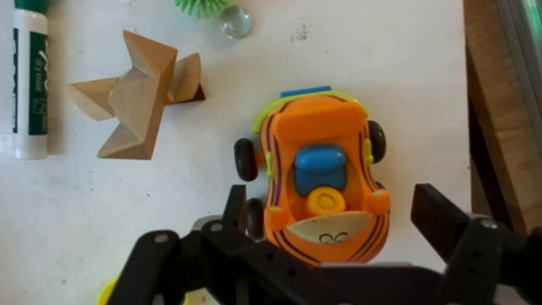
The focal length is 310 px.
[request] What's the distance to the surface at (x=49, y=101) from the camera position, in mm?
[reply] 209 mm
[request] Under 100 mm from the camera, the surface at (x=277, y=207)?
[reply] no
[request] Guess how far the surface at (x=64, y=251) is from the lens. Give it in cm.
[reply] 23 cm
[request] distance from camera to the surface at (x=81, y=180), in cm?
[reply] 22 cm
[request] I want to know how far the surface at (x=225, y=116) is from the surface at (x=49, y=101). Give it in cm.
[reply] 12 cm
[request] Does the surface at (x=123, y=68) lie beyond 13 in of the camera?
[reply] no
